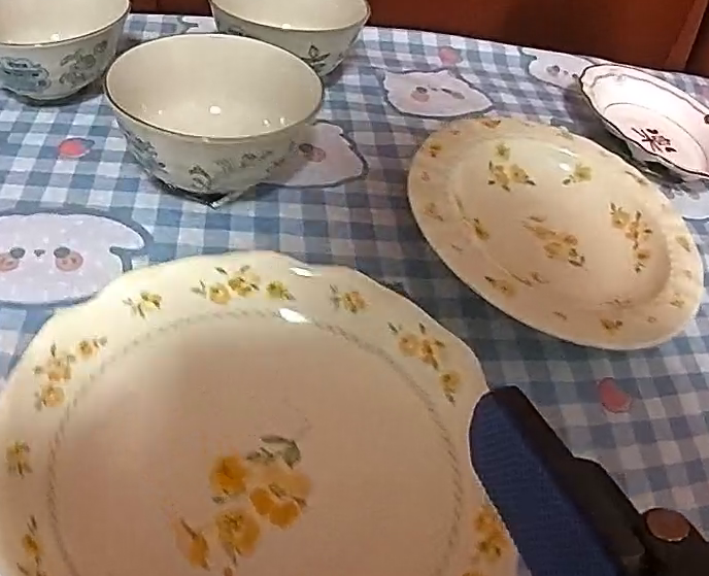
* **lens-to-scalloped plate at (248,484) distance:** 254 mm
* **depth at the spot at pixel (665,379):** 351 mm
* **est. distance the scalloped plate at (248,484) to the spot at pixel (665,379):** 252 mm
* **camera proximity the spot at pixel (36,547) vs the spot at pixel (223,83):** the spot at pixel (36,547)
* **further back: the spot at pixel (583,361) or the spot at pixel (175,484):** the spot at pixel (583,361)
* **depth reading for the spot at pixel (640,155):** 494 mm
